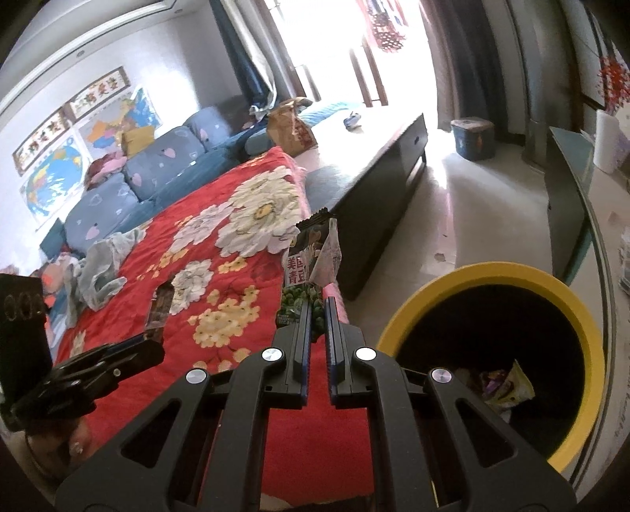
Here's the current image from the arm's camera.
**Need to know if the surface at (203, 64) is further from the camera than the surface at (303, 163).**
yes

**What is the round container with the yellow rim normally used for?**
Holding trash

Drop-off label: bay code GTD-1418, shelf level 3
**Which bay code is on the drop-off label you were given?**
The bay code is GTD-1418.

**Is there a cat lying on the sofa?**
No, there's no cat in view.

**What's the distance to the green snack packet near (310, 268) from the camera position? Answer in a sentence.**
It's roughly 13 cm from the lens.

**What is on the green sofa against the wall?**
The sofa against the wall is blue, not green, and it has cushions and some cloth on it.

